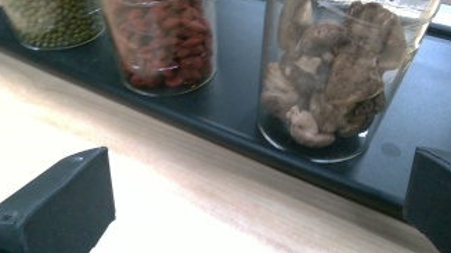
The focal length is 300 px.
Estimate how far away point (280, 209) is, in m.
0.140
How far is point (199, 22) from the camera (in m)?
0.172
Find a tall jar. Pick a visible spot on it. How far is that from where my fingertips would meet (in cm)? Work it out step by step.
Where the fingertips would meet: at (256, 159), depth ≈ 11.2 cm
Tall jar: at (157, 2), depth ≈ 15.4 cm
Forward = object depth - fingertip depth = 15.4 - 11.2 = 4.2 cm
Right of the fingertips ≈ -4.8 cm
Down from the fingertips ≈ -7.8 cm
Total distance = sqrt(forward^2 + right^2 + down^2) = sqrt(4.2^2 + (-4.8)^2 + (-7.8)^2) = 10.1 cm
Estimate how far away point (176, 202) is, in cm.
14.1
